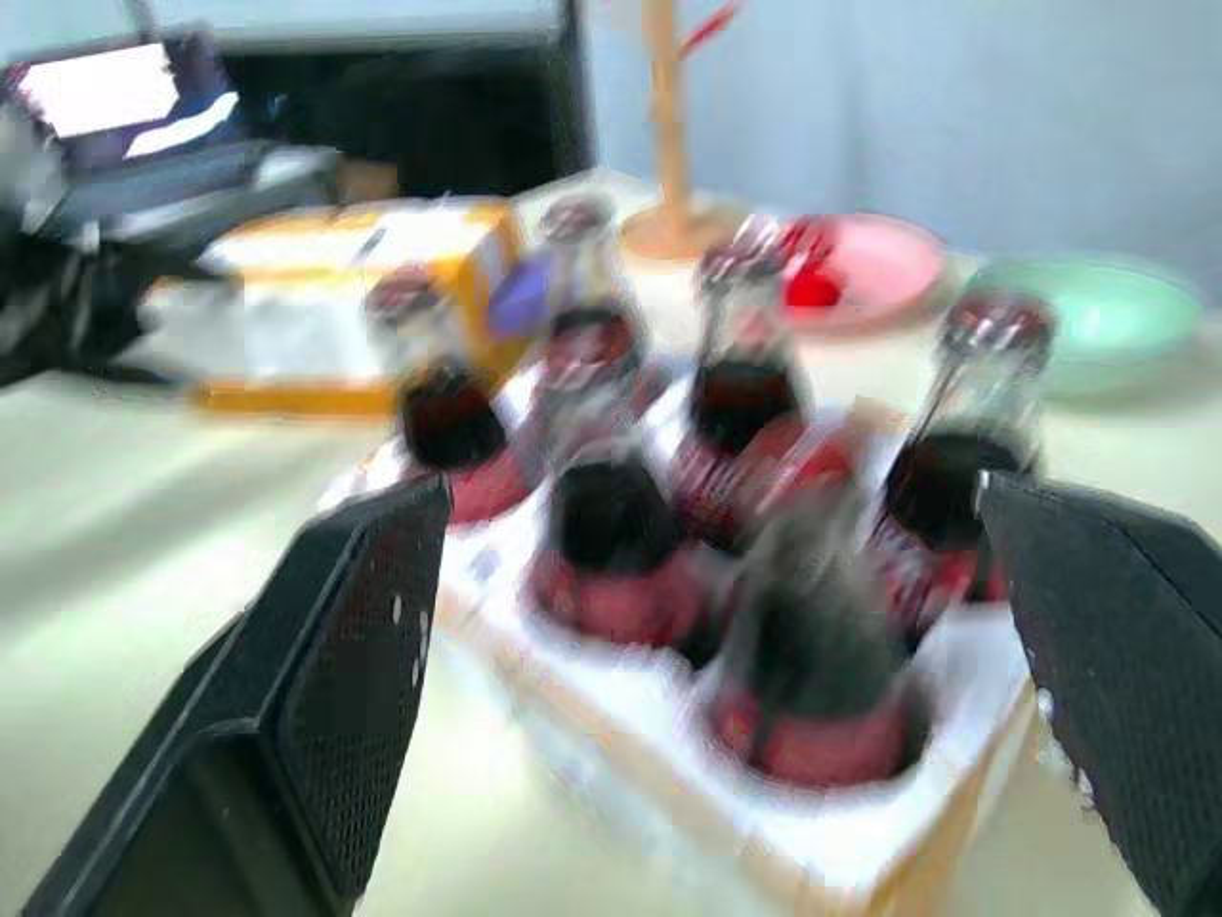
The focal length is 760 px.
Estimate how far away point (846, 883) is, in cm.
17.1
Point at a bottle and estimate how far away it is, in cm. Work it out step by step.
Location: (995, 344)
Edges: (921, 636), (1003, 292)
Apparent span = √((1003 - 921)² + (636 - 292)²) = 354 px
Real span ≈ 10.5 cm
Distance = focal length · real span / apparent span = 760 · 10.5 / 354 = 22.5 cm
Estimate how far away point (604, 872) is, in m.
0.273
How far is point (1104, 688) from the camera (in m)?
0.075
